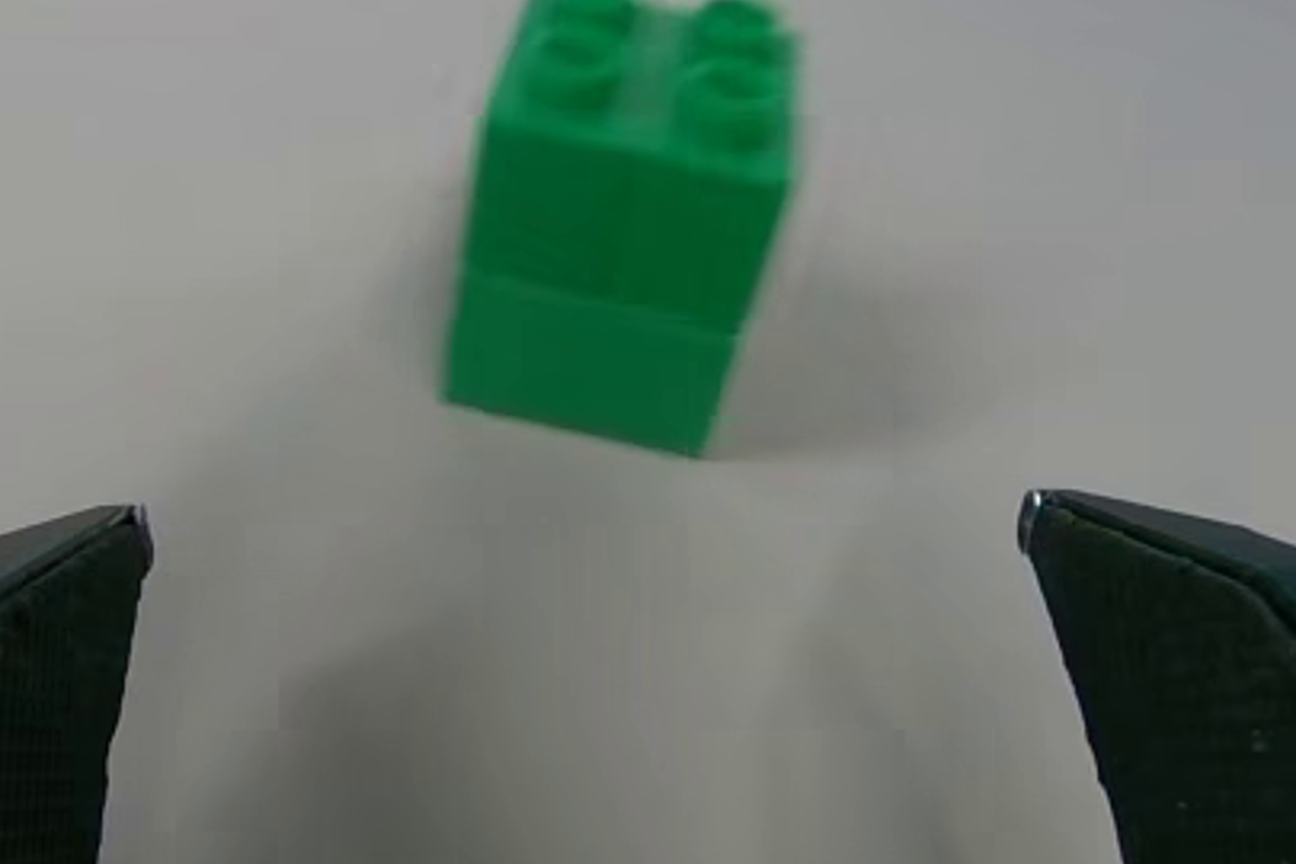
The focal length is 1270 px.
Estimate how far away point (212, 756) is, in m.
0.11
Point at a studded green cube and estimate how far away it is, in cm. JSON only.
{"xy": [625, 209], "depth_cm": 13.0}
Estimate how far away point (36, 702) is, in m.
0.08
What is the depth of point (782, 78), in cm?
13.3
